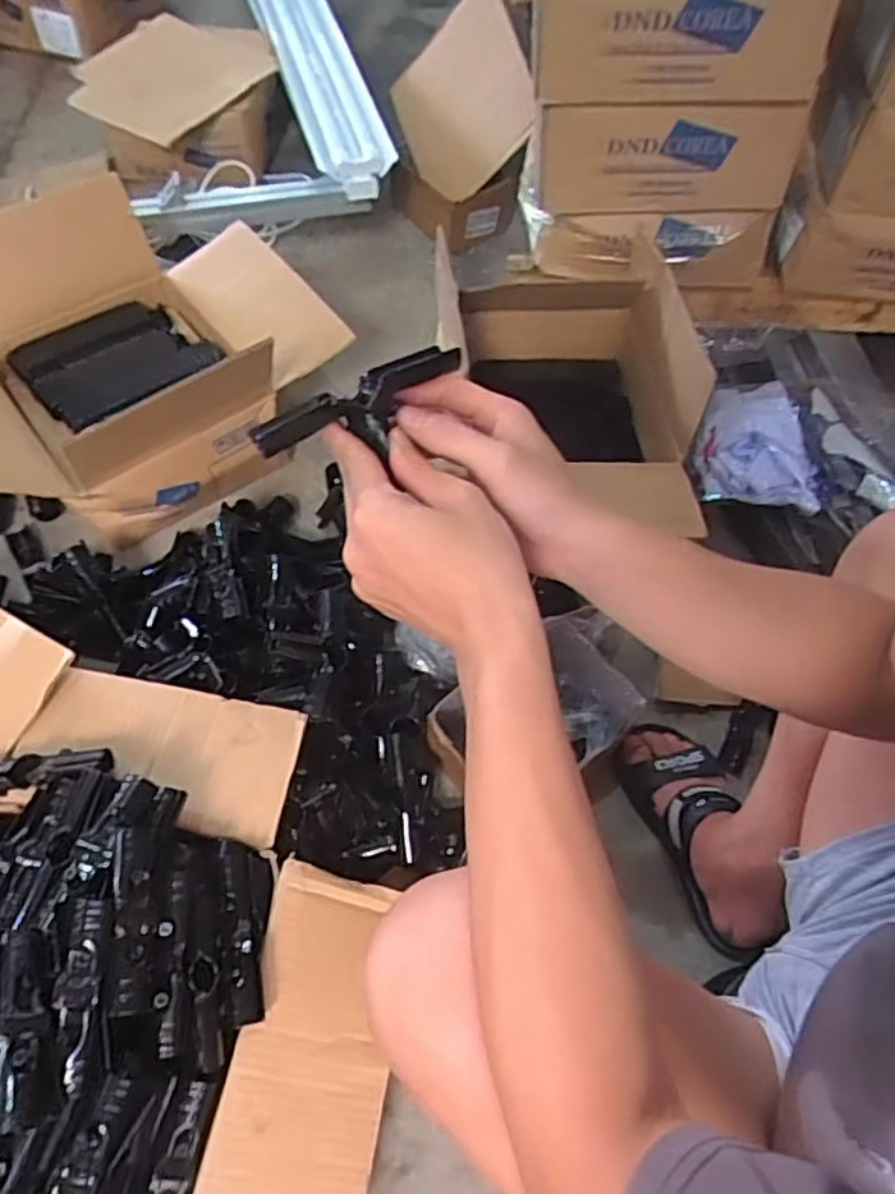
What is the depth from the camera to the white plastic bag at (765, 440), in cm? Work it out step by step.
Edge pixels: (763, 384), (763, 506)
Real size across the view ~ 16.7 cm
Apparent size = 506 - 384 = 122 px
Focal length ~ 750 px
Distance from the camera = focal length * real size / apparent size = 750 * 16.7 / 122 = 102.7 cm
